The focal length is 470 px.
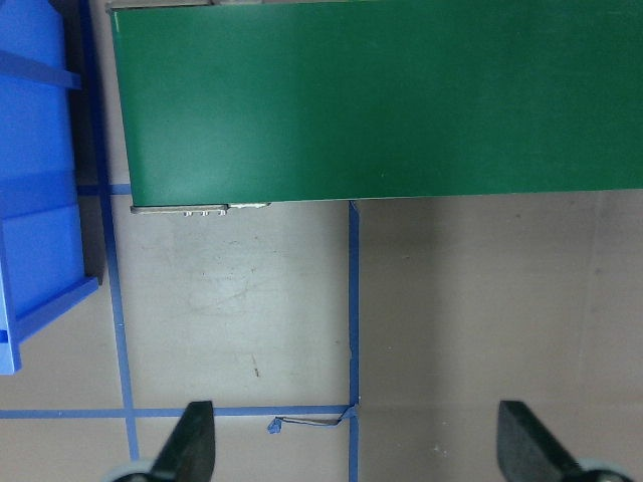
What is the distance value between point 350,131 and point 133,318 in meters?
0.29

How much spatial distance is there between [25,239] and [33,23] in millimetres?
170

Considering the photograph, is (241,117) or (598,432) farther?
(598,432)

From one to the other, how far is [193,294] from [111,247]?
0.09 m

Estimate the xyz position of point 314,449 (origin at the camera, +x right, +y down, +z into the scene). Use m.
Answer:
(-0.010, 0.226, 0.510)

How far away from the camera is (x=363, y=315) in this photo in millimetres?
478

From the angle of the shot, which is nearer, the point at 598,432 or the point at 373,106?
the point at 373,106

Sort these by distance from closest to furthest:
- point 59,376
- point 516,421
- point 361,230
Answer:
point 516,421 < point 361,230 < point 59,376

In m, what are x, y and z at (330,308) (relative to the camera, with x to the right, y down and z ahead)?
(0.006, 0.067, 0.477)

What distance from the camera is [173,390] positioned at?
0.49 meters

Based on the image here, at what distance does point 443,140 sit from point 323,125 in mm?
96

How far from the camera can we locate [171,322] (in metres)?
0.48

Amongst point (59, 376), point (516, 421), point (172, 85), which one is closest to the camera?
point (516, 421)

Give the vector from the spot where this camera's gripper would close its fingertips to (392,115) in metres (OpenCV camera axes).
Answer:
(0.041, -0.157, 0.206)

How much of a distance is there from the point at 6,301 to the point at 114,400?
211mm

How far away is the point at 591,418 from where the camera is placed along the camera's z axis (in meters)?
0.51

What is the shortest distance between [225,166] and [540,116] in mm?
252

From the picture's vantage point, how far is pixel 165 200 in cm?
38.0

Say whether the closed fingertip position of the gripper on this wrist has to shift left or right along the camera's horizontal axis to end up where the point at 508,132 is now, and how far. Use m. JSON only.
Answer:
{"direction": "right", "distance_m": 0.134}

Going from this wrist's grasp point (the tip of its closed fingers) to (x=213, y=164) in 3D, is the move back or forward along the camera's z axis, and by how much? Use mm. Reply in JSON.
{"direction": "forward", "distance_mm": 214}

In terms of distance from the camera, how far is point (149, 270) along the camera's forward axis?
0.47 meters

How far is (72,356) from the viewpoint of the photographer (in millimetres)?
485

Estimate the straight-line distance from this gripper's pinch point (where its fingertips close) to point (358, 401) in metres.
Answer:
0.36

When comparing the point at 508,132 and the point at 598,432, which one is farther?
the point at 598,432

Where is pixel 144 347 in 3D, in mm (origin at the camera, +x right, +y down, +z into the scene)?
(-187, 109, 484)

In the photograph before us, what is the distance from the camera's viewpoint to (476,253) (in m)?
0.47

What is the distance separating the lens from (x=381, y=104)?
1.196ft
